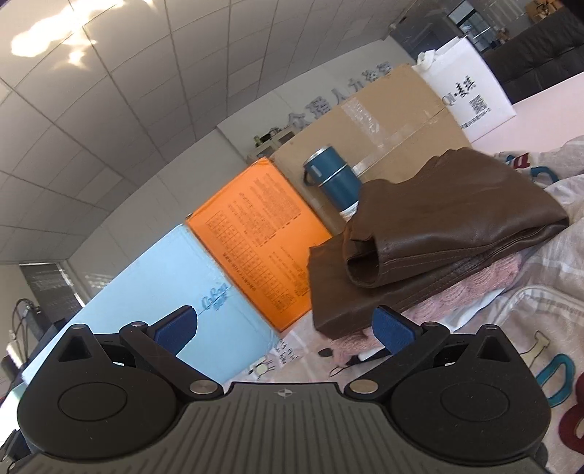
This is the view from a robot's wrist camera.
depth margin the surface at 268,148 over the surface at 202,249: 3303 millimeters
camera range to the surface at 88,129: 1869 millimeters
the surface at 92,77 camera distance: 1401 millimeters
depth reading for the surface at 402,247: 153 millimeters
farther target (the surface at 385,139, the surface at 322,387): the surface at 385,139
